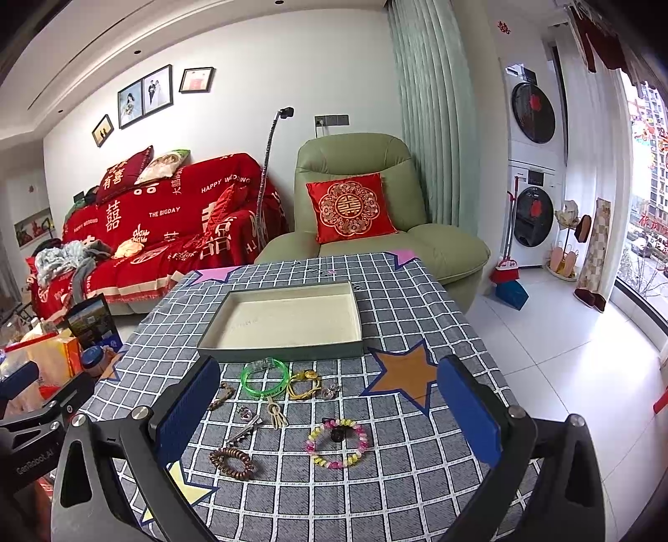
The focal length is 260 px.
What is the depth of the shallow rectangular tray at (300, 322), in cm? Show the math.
Physical span ≈ 30.4 cm
Edge pixels: (206, 329), (359, 318)
Span in the image = √((359 - 206)² + (329 - 318)²) = 153 px
Distance = focal length × physical span / span in the image = 260 × 30.4 / 153 = 51.7 cm
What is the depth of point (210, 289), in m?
0.673
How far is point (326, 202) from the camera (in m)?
1.289
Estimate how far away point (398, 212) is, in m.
1.356
